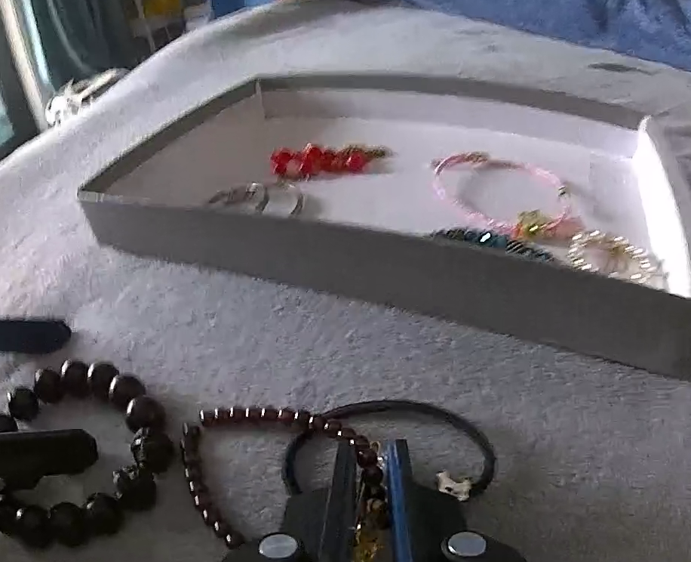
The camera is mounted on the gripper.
distance from camera to the spot at column 169, row 151? I need it in meters. Return JSON. -> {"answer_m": 0.284}
distance from camera to the spot at column 584, row 408? I need it in meters. Return JSON. -> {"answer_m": 0.135}
distance from camera to the spot at column 472, row 143? I need it in meters. Return JSON. -> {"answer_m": 0.285}
distance from camera to the spot at column 195, row 532? I need it in meters. Return JSON. -> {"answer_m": 0.116}
